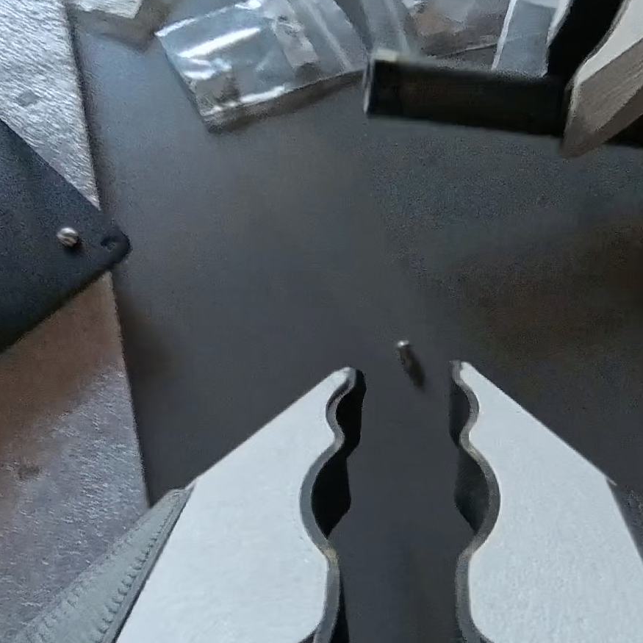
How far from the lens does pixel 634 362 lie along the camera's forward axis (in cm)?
17.0

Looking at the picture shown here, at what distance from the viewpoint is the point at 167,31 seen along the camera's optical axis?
234 mm

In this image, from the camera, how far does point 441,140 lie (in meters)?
0.211

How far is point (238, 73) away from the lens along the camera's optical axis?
0.225m

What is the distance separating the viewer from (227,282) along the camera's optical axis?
192mm

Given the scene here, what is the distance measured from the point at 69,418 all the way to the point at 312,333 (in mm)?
71

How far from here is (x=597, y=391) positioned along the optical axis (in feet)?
0.548

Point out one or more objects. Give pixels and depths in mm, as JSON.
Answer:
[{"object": "small loose screw", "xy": [410, 361], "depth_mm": 176}, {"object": "black plate", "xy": [13, 167], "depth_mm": 199}, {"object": "screwdriver", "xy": [467, 98], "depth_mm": 176}, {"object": "dark table", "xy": [620, 331], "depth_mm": 175}]

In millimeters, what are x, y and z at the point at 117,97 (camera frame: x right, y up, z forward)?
(-64, 70, 226)

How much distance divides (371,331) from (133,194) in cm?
8.8

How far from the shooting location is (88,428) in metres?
0.170

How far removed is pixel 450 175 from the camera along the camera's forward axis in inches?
8.07

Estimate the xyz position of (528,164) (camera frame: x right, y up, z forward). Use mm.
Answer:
(72, 51, 205)
